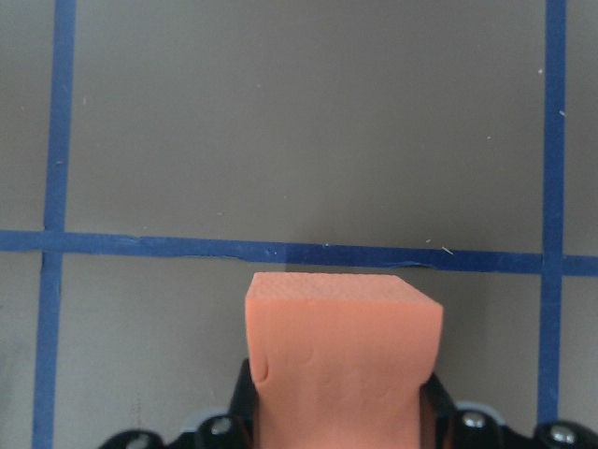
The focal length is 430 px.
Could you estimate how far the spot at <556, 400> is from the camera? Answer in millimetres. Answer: I'd say 202 millimetres.
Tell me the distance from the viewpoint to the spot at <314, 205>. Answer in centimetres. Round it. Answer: Its depth is about 20 centimetres.
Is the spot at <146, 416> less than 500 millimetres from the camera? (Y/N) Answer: Y
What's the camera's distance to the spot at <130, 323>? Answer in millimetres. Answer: Its depth is about 203 millimetres.
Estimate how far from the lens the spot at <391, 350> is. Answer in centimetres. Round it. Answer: The spot at <391, 350> sits about 13 centimetres away.
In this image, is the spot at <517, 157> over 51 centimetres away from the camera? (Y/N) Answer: N
